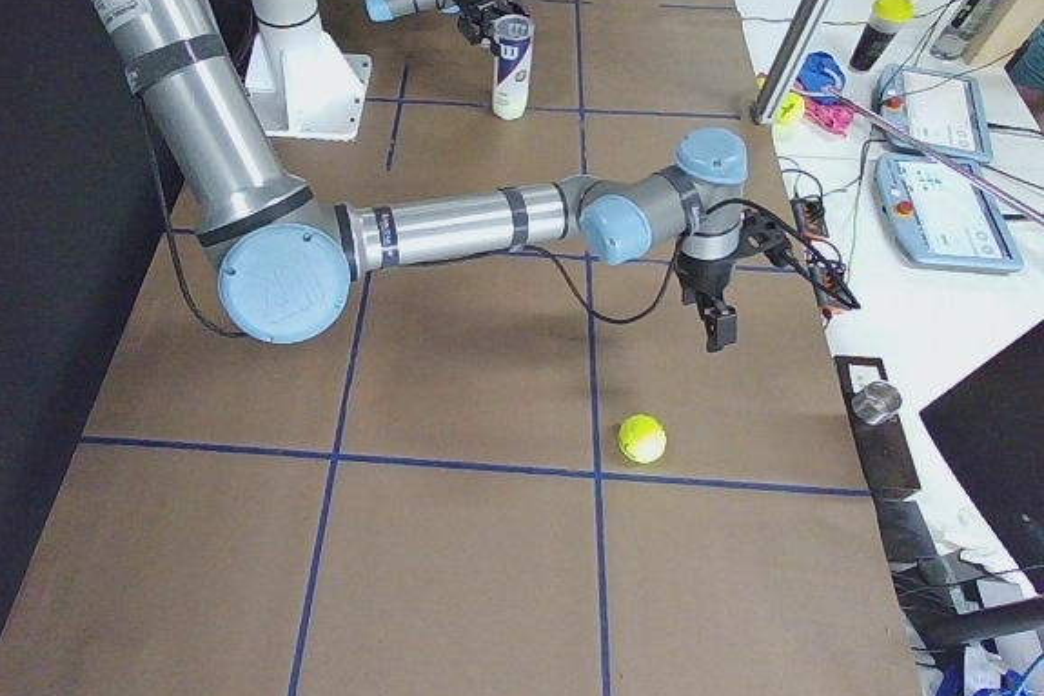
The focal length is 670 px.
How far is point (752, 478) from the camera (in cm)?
100.4
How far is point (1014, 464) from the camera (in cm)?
86.0
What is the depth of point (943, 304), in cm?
129.9
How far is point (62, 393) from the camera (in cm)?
114.2
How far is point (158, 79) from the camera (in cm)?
57.4
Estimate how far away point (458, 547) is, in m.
0.95
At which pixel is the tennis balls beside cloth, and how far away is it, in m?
(792, 108), 1.551 m
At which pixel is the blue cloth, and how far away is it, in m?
(821, 71), 1.678 m
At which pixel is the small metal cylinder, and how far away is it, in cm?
(874, 404), 108.1 cm
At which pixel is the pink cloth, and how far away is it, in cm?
(837, 119), 157.2 cm
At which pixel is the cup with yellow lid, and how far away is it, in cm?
(888, 11), 156.1 cm
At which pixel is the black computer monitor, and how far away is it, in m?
(990, 426), 0.884 m
